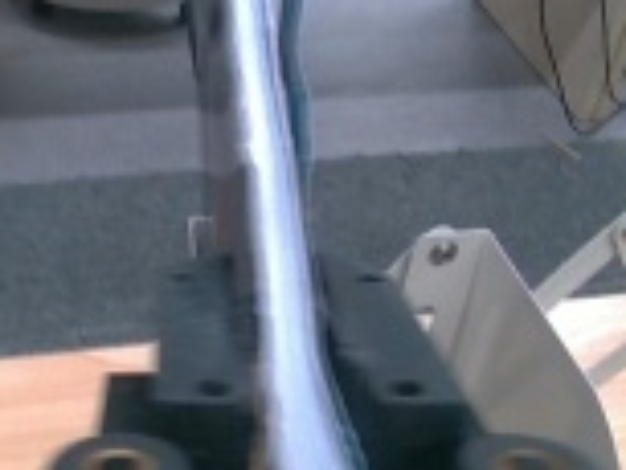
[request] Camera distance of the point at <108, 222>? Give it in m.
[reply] 1.463 metres
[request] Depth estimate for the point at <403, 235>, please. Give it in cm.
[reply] 151.8 centimetres
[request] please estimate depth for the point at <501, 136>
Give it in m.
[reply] 1.773 metres
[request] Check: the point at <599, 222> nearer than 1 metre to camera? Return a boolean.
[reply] False
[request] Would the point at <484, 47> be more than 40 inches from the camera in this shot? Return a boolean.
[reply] True
